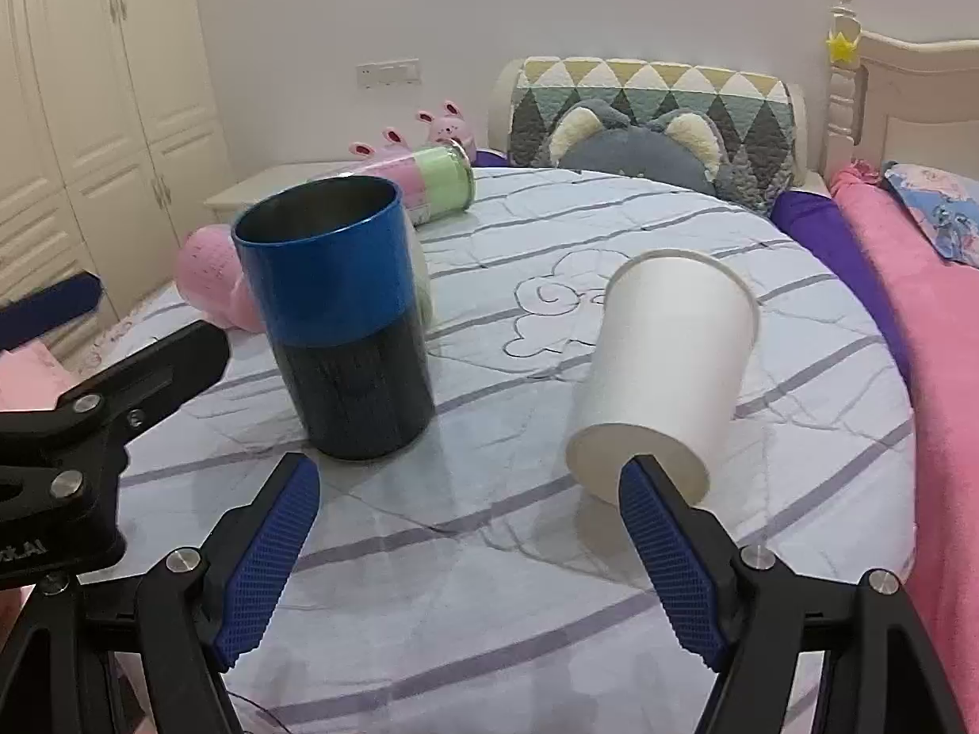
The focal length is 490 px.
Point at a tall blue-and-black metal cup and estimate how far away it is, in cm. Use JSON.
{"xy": [323, 252], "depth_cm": 15.2}
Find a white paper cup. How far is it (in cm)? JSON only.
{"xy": [680, 316], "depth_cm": 16.6}
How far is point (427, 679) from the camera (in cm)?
12.5
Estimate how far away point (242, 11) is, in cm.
145.6
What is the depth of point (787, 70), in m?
0.86
